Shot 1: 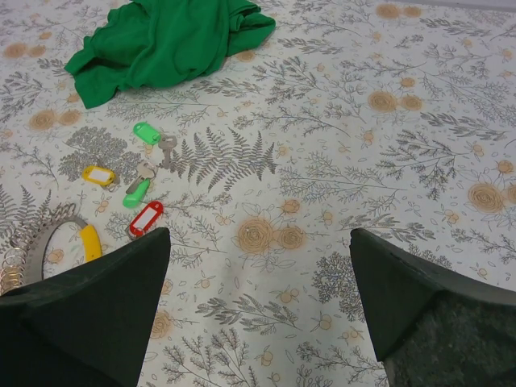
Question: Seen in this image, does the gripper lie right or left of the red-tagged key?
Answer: right

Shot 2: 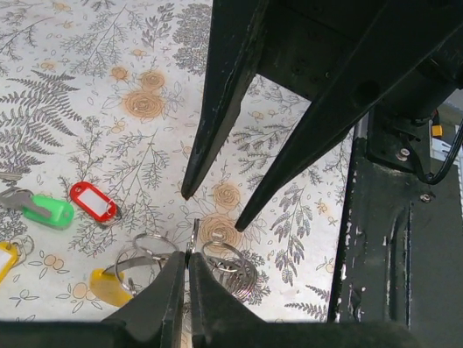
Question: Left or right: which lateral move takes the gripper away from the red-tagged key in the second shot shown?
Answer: right

